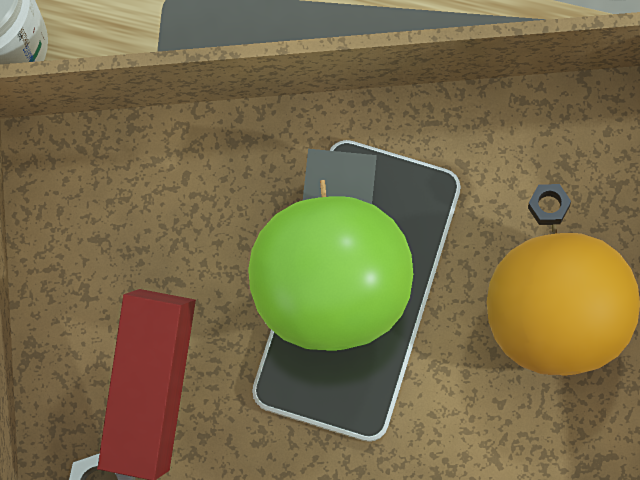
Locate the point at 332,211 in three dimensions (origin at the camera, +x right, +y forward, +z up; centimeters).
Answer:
(0.6, 100.6, 1.4)

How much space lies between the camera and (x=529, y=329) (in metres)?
1.03

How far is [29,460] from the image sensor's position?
108.0cm

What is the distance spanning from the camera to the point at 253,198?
1112mm

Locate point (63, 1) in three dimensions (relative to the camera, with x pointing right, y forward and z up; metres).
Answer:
(-0.145, 1.141, 0.135)

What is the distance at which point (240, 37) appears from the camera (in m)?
1.14

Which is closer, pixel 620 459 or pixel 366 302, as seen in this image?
pixel 366 302

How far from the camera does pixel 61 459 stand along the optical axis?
1.08 meters

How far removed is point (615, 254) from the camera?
104.2 centimetres

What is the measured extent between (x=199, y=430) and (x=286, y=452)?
0.05 metres

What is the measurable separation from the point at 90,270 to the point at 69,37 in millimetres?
135

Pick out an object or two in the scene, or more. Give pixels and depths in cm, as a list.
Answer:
- nut (553, 193): 106.3 cm

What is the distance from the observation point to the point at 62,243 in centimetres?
110.7

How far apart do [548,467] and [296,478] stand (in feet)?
0.44

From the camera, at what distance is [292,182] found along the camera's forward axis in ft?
3.65

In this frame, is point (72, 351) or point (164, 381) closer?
point (164, 381)

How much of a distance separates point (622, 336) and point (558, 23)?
0.548ft
